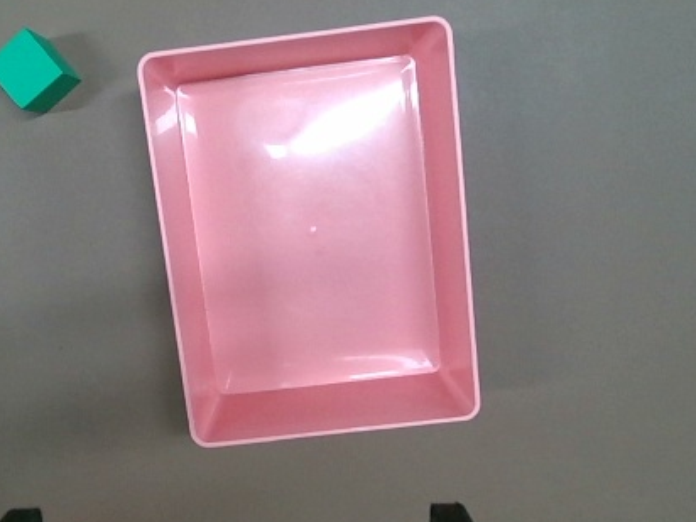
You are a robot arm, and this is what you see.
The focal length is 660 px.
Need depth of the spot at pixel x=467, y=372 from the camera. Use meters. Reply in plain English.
The depth of the spot at pixel x=467, y=372 is 0.562 m.
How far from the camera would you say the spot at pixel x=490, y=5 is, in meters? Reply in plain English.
The z-distance from the camera to the spot at pixel x=490, y=5 is 0.598 m.
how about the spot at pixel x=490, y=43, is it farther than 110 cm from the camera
no
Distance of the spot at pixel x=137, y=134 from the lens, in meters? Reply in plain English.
The camera is separated from the spot at pixel x=137, y=134 by 0.590 m.
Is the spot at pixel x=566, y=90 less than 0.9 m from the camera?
yes
